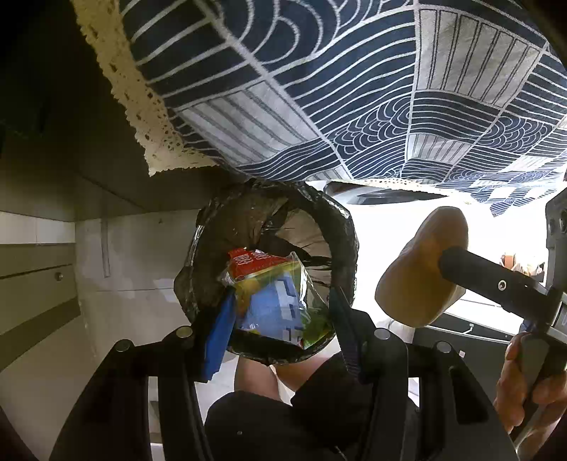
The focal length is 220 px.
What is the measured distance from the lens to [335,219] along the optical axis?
31.6 centimetres

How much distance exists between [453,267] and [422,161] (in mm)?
204

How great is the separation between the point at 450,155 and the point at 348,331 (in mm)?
237

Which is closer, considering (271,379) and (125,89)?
(125,89)

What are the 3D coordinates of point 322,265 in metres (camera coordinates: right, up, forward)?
(0.064, -0.048, 0.369)

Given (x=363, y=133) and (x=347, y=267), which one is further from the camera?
(x=347, y=267)

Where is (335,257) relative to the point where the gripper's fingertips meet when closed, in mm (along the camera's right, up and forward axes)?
(82, 2, 217)

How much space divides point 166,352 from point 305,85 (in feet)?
0.388

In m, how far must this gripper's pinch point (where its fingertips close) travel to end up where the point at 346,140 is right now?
0.127

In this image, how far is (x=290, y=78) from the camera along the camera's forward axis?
0.227 feet

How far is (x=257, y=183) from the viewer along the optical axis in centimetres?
25.0

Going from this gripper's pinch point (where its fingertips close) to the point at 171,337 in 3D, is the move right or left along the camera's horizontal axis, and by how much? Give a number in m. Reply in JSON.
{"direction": "left", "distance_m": 0.044}

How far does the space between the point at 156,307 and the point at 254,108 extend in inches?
32.14

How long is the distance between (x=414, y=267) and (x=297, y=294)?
0.228 feet

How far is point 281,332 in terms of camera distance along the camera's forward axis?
10.4cm

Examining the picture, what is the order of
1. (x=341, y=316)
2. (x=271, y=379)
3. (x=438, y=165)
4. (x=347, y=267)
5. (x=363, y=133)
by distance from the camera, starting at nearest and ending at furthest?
(x=341, y=316) < (x=363, y=133) < (x=438, y=165) < (x=347, y=267) < (x=271, y=379)

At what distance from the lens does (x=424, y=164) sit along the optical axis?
0.237m

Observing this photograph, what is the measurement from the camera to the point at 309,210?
334 millimetres

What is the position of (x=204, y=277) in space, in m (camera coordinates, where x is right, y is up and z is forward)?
(-0.100, -0.050, 0.257)

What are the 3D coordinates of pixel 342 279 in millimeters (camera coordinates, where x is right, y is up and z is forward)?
(91, -67, 336)

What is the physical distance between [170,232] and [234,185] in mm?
559

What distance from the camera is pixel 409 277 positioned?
4.44 inches

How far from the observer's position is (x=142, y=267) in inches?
26.07

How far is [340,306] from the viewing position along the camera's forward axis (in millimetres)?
101

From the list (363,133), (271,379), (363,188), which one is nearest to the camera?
(363,133)

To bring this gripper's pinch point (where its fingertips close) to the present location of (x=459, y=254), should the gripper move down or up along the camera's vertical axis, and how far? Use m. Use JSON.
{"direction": "up", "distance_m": 0.026}
